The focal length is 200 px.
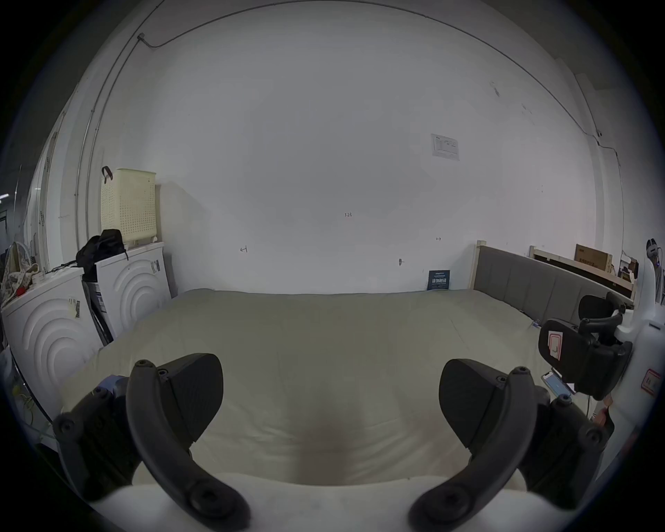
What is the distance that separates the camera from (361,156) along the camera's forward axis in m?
1.025

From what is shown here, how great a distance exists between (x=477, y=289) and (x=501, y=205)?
0.711 m

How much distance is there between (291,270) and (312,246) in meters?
0.196

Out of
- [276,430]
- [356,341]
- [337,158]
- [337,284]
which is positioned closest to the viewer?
[276,430]

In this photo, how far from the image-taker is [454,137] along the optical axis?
99.3 centimetres

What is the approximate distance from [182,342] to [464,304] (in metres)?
1.349

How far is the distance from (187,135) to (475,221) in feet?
6.945

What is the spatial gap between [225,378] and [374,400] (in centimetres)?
42.2

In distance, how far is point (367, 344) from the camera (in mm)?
661

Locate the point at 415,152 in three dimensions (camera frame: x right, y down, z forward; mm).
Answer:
(512, -714, 1025)

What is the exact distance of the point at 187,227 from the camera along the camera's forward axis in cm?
107.5

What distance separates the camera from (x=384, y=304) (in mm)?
996

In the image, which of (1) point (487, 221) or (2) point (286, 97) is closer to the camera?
(2) point (286, 97)

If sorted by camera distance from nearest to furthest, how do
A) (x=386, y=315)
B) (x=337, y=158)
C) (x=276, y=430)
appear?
(x=276, y=430) → (x=386, y=315) → (x=337, y=158)

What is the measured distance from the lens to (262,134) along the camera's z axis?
959 mm

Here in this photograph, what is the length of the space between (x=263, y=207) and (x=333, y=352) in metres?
0.878

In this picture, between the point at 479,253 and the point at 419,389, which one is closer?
the point at 419,389

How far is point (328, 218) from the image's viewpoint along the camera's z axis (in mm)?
1107

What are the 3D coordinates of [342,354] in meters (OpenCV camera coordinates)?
(0.031, 0.290, 0.610)

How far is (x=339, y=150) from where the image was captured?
1012mm

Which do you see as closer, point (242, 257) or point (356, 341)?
point (356, 341)

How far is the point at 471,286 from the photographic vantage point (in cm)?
117.8

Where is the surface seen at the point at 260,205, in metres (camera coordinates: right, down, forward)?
(-0.425, -0.359, 1.071)
